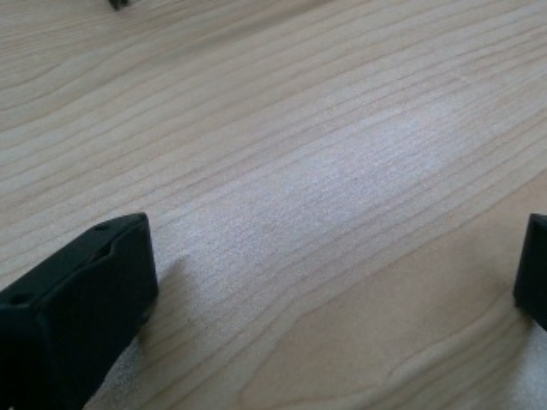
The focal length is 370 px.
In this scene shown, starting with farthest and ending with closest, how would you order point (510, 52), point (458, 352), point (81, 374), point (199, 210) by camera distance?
point (510, 52) → point (199, 210) → point (458, 352) → point (81, 374)

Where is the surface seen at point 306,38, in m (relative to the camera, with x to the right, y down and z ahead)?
(0.013, -0.062, 0.137)

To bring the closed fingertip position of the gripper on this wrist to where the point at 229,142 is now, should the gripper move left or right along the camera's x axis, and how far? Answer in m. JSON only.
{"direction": "left", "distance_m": 0.031}

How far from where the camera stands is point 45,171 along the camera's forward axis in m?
0.117

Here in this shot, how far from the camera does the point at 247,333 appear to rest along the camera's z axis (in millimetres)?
93

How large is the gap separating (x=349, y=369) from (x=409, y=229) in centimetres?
4.1

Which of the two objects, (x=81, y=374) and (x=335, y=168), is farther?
(x=335, y=168)

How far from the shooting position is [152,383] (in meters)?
0.089

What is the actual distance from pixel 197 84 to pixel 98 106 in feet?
0.110

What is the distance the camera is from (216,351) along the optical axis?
0.091m

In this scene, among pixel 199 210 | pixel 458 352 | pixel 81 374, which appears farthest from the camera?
pixel 199 210

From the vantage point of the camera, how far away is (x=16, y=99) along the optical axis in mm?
130

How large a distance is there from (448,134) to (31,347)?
0.386 ft

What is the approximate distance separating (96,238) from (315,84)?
8.6 centimetres

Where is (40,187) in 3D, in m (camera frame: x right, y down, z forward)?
(-0.069, -0.005, 0.114)

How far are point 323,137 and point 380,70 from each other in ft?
0.117

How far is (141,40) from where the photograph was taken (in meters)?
0.140

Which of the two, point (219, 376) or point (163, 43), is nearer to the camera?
point (219, 376)

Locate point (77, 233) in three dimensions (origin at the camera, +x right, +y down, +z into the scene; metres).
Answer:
(-0.054, 0.008, 0.106)

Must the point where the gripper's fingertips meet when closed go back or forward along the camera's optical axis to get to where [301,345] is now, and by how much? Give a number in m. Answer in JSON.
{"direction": "back", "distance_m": 0.021}

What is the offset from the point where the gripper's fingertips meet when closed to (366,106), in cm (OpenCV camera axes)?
(1.4, -3.9, 1.0)

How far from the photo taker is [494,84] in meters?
0.123

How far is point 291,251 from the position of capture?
0.101 metres

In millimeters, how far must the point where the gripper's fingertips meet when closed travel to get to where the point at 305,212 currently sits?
11

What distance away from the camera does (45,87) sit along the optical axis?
0.132 metres

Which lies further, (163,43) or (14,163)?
(163,43)
